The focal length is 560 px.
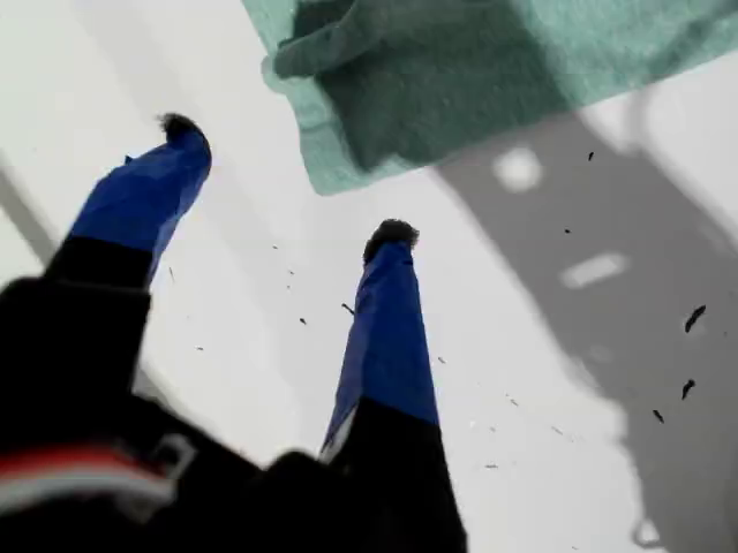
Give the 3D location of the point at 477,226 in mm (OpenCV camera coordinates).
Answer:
(41, -18, 206)

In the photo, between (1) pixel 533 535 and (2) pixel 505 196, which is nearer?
(2) pixel 505 196

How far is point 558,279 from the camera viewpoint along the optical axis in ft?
0.676

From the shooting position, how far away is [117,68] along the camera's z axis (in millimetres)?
235

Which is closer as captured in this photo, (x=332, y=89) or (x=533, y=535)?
(x=332, y=89)

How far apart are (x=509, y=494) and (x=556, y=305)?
11.9cm

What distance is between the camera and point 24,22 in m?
0.243

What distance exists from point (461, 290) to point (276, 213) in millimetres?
85

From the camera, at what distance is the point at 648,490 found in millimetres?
242

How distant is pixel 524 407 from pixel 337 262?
0.103m

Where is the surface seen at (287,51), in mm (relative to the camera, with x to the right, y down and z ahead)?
(-27, -79, 199)

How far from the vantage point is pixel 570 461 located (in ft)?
0.825

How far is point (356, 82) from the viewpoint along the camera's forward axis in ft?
0.647

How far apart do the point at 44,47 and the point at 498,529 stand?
0.317m

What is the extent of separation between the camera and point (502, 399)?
0.248 metres

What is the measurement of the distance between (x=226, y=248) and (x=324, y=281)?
0.052 metres

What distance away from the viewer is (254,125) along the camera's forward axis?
222 millimetres

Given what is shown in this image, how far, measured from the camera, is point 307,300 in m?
0.264

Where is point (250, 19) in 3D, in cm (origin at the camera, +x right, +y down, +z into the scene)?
(-4.0, -9.0, 19.8)

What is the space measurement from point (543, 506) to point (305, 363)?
135mm

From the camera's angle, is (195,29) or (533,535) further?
(533,535)
